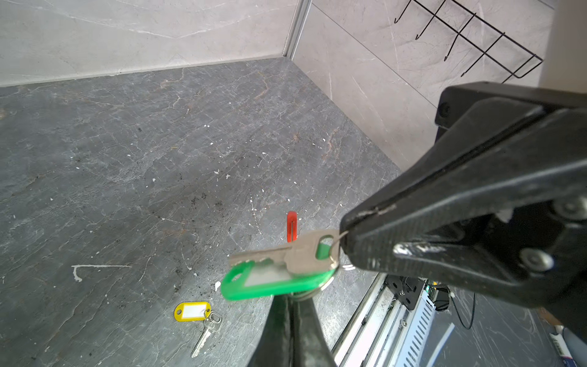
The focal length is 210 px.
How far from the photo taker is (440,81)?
57.7cm

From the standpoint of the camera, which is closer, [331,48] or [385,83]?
[385,83]

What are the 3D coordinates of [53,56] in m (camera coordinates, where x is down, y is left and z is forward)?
(-0.222, 0.488, 0.416)

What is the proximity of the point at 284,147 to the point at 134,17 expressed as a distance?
17.08 inches

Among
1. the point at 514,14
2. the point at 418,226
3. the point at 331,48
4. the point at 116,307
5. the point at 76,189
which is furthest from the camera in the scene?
the point at 331,48

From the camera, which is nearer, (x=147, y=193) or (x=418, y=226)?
(x=418, y=226)

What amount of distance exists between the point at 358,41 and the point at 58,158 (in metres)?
0.802

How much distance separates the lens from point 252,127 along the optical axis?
54.9 centimetres

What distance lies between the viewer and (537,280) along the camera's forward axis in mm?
71

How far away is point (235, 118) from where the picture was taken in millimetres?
544

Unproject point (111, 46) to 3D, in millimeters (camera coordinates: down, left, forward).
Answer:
(-270, 416, 467)

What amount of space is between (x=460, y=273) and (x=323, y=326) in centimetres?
35.1

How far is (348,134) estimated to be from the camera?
27.21 inches

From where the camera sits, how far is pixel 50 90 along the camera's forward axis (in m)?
0.408

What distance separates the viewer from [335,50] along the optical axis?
749 mm

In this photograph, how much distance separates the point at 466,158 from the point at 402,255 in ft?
0.122

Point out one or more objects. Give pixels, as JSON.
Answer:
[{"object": "green-tagged key", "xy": [298, 257]}]

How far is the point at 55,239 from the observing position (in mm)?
292
